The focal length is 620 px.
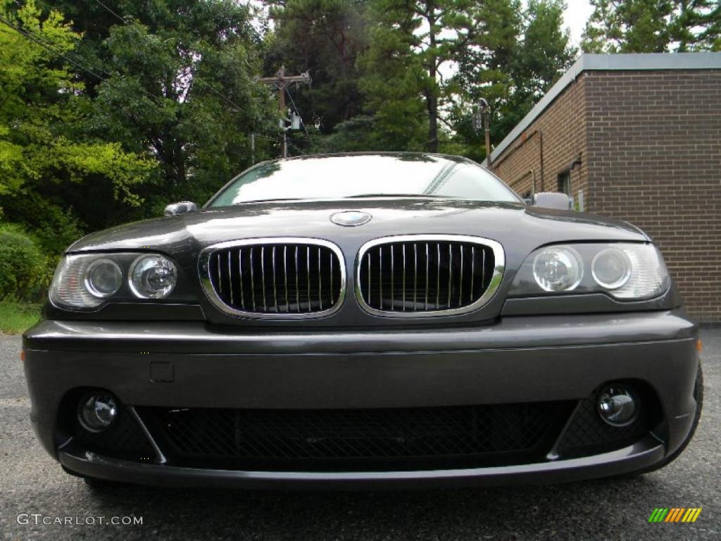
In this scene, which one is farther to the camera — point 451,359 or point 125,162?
point 125,162

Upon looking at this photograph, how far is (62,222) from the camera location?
16672 mm

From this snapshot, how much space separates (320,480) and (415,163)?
2.08 m

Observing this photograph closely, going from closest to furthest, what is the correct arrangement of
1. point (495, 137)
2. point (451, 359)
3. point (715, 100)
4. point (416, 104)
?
point (451, 359), point (715, 100), point (416, 104), point (495, 137)

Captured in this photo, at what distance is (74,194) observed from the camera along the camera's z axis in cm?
1892

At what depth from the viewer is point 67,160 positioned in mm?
15367

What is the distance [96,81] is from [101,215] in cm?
419

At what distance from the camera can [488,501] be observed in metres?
2.14

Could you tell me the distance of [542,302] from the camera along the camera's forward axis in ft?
5.94

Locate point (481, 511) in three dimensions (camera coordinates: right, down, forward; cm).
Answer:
(40, 80, 206)

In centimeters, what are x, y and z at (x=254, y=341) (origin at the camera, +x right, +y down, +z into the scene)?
(-29, 19, 170)

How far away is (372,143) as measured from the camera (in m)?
31.6

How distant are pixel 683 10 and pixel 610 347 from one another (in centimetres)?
3438

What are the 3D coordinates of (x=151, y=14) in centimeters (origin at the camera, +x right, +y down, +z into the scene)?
(-625, -767, 1870)

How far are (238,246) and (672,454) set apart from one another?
1423 mm

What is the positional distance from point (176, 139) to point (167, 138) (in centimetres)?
36

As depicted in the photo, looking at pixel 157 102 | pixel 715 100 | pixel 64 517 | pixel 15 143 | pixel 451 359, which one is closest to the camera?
pixel 451 359

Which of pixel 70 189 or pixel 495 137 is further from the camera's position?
pixel 495 137

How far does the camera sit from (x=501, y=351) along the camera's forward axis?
168 centimetres

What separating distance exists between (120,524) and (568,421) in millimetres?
1436

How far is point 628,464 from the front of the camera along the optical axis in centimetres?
172

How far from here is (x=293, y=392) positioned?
1.67 m
